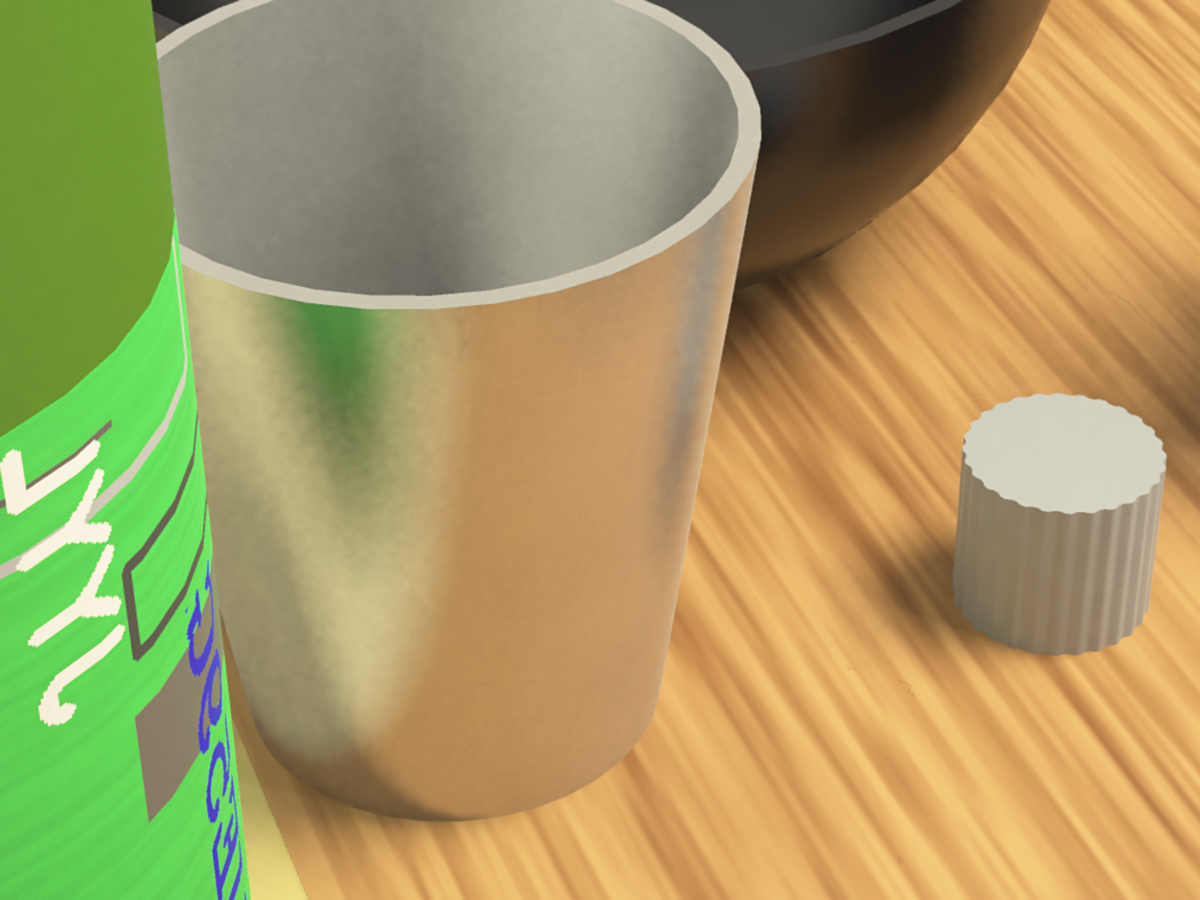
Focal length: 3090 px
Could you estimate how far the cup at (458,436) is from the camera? 15.6 inches
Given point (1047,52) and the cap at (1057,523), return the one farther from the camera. Point (1047,52)
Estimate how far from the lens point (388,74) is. 18.0 inches
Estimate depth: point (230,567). 17.1 inches
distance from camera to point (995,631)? 19.0 inches
